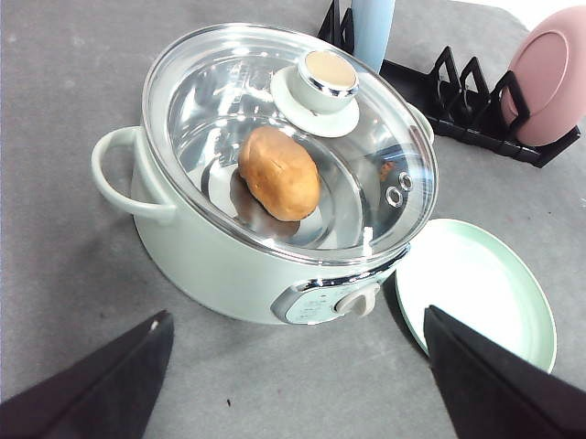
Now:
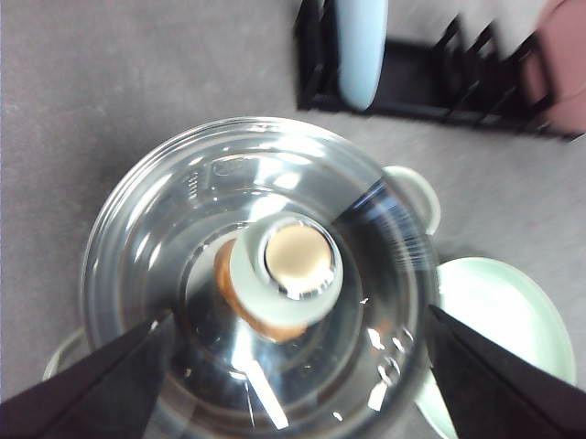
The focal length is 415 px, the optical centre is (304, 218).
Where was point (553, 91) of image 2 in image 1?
[522, 113]
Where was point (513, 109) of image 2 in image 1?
[491, 130]
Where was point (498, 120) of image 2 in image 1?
[478, 134]
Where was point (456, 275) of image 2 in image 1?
[444, 237]
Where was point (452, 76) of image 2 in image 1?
[441, 95]
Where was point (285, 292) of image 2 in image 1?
[319, 86]
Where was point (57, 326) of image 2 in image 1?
[83, 194]
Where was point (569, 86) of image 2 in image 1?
[536, 105]
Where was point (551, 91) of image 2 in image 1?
[521, 113]
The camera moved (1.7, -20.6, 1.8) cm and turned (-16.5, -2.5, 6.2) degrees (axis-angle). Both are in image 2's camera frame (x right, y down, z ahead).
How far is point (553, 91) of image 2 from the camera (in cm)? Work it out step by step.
In image 1: (522, 113)
Lens distortion: small
With the camera's turn undone = (522, 113) rotated by (16.5, 2.5, -6.2) degrees = (556, -63)
Shift in y = -63 - 91 = -154 px
Pixels from centre = -63 - 218 = -281 px
Depth = (focal length * move down - pixels from centre * move ahead) / shift = (415 * (-20.6) - (-281) * 1.8) / (-154) = (-8549 - (-505.8)) / (-154) = -8043.2 / (-154) = 52.2 cm
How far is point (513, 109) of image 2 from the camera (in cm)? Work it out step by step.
In image 1: (491, 130)
Lens distortion: small
With the camera's turn undone = (491, 130) rotated by (16.5, 2.5, -6.2) degrees = (519, -36)
Shift in y = -36 - 109 = -145 px
Pixels from centre = -36 - 218 = -254 px
Depth = (focal length * move down - pixels from centre * move ahead) / shift = (415 * (-20.6) - (-254) * 1.8) / (-145) = (-8549 - (-457.2)) / (-145) = -8091.8 / (-145) = 55.8 cm
